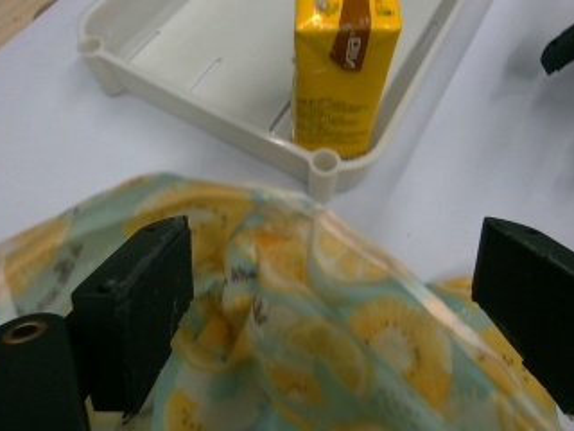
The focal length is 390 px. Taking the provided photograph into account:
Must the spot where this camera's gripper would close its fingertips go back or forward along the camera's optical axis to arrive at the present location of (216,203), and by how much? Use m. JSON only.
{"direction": "forward", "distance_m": 0.033}

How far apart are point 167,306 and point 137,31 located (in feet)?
0.893

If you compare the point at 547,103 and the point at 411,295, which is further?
the point at 547,103

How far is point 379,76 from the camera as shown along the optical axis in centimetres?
16.1

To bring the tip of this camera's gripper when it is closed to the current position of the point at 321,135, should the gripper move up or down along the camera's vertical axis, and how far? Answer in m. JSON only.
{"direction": "up", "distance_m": 0.049}

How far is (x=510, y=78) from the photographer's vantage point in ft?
0.884

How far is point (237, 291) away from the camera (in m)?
0.153

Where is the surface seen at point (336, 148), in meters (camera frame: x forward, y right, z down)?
(0.211, 0.027, -0.037)

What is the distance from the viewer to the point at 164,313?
0.265 ft

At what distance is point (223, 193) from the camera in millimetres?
144

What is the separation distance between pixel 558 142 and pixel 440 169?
8.4 centimetres

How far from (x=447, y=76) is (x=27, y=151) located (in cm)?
28.6

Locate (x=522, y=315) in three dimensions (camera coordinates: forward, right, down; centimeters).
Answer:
(7.8, 4.9, 2.0)

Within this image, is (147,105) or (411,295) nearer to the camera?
(411,295)

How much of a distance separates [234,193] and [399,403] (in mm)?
92

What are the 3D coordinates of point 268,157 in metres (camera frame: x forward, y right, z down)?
(0.234, -0.011, -0.035)

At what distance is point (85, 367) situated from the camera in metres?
0.066

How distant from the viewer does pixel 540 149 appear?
0.808ft

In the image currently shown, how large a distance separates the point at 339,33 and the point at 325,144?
0.072 m

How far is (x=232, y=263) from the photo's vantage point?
15.5 cm

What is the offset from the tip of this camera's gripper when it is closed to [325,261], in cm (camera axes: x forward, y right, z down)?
(4.6, 0.3, 1.1)

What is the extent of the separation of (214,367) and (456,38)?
0.277m

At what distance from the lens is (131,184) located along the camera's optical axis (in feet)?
0.464

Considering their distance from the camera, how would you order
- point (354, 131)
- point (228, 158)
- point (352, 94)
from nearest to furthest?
point (352, 94) < point (354, 131) < point (228, 158)

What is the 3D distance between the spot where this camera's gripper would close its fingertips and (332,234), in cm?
4.7

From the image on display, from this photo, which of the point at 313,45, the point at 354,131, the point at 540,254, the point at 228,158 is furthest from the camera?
the point at 228,158

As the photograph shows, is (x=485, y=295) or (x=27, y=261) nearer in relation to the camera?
(x=485, y=295)
